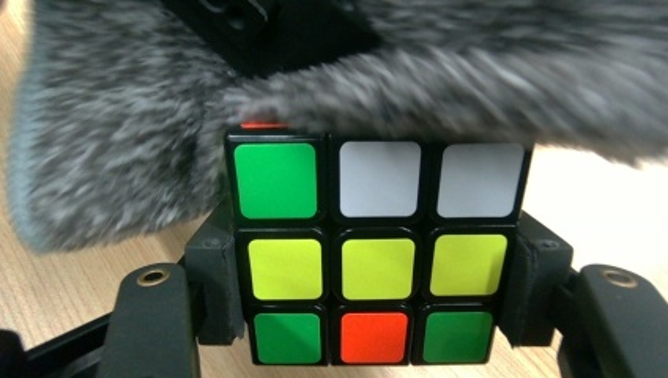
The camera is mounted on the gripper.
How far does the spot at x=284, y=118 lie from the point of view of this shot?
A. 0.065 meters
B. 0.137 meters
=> A
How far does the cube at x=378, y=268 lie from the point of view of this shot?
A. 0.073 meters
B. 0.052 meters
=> A
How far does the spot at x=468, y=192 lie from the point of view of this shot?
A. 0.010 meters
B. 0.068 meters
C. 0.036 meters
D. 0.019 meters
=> B
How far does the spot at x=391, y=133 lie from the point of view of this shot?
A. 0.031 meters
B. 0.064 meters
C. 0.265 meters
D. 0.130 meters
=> B
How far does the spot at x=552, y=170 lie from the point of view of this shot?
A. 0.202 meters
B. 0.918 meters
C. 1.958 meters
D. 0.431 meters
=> A
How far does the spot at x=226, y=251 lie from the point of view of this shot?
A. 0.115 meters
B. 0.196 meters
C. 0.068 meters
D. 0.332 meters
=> C
